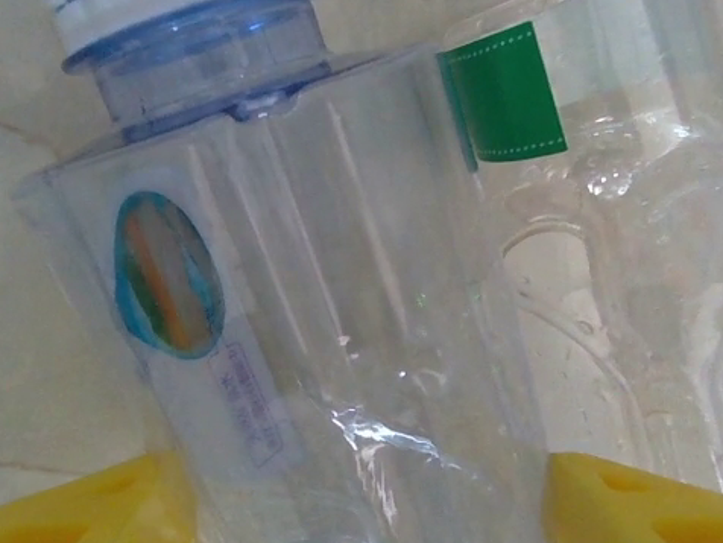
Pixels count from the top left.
how far away is the point at (x=66, y=530) from the camera in this shot
Give it in cm. Round it. Return JSON.
=> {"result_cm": 7}
Is the point at (x=550, y=419) located more distant from the camera compared to the point at (x=325, y=444)? Return JSON.
=> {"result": true}
Which sits further from the lens, the point at (x=694, y=198) or the point at (x=58, y=332)? Return JSON.
=> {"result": "point at (x=694, y=198)"}
In this photo, does the point at (x=570, y=505) lie less than 19 cm from the point the shot was taken from? Return JSON.
=> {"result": true}
